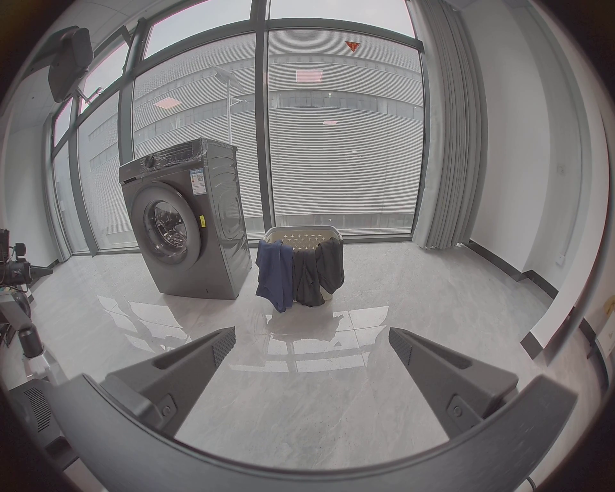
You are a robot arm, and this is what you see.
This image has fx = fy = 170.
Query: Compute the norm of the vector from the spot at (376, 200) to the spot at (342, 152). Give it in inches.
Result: 21.4 inches.
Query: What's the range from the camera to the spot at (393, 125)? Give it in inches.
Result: 46.7 inches.
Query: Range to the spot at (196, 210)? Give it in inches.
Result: 25.5 inches.
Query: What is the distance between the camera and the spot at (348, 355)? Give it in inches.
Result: 23.3 inches.
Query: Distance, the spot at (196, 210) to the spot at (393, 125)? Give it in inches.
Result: 64.9 inches.
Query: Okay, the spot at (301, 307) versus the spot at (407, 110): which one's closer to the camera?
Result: The spot at (301, 307).
